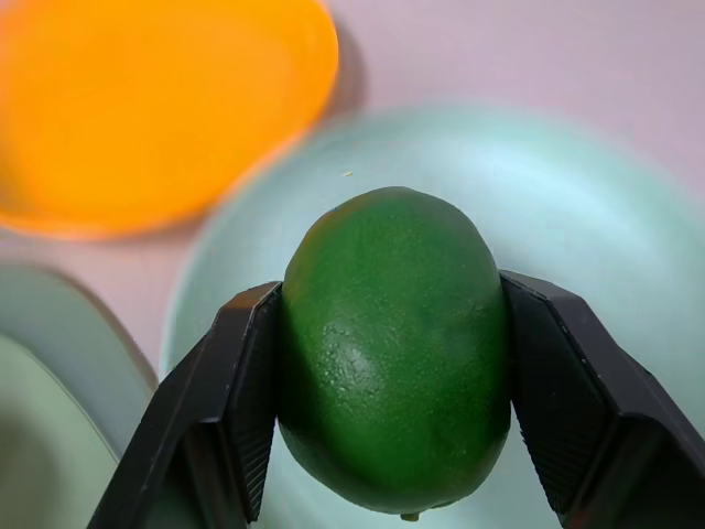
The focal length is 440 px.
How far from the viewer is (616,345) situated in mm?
67

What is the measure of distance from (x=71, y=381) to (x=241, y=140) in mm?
117

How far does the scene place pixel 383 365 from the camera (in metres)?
0.073

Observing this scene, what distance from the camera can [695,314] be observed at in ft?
0.480

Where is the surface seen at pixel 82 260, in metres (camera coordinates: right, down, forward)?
(-0.108, -0.001, 0.175)

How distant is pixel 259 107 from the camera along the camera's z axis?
20.8cm

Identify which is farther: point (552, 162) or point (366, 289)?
point (552, 162)

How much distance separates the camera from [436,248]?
8.3 centimetres

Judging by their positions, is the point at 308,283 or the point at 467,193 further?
the point at 467,193

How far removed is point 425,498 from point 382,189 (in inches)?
2.49

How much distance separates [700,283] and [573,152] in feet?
0.223

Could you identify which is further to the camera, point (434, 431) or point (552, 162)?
point (552, 162)

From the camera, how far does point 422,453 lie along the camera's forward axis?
72mm

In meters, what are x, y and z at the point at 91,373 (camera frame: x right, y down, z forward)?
(-0.089, 0.038, 0.151)

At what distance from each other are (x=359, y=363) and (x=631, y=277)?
133mm

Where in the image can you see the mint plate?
(617, 220)

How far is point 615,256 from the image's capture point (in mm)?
163

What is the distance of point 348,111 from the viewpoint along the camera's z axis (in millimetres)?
209
